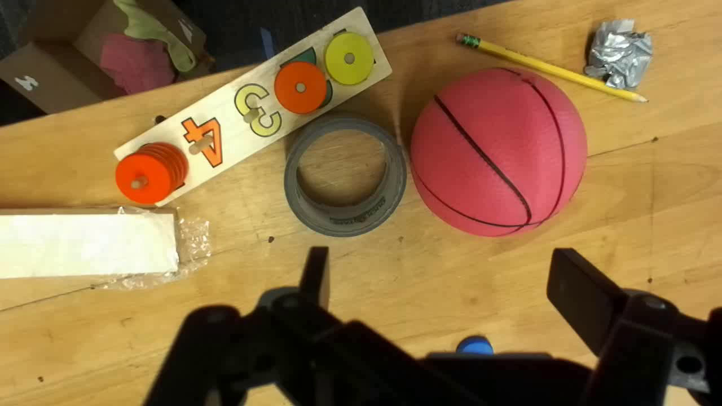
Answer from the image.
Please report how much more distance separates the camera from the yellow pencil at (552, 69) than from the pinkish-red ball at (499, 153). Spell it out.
nine centimetres
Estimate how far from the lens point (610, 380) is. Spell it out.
eight centimetres
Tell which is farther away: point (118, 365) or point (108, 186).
point (118, 365)
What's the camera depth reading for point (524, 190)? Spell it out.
twenty-five centimetres
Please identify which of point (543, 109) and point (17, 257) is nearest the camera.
point (543, 109)
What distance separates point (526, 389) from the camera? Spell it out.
eight centimetres
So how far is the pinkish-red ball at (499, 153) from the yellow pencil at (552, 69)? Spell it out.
fourteen centimetres
